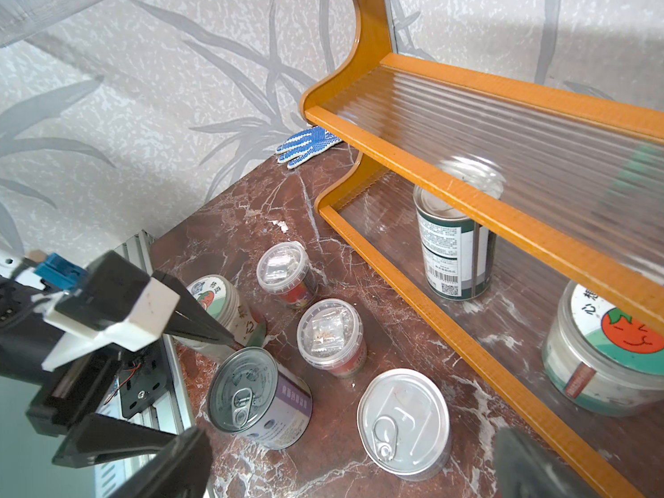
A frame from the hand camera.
The left-right offset of the white-labelled tin at [260, 400] with respect to the end effector is 84 millimeters to the left.
In the gripper's forward direction, the gap from the tips to the white-labelled tin at [260, 400] measures 133 millimeters.
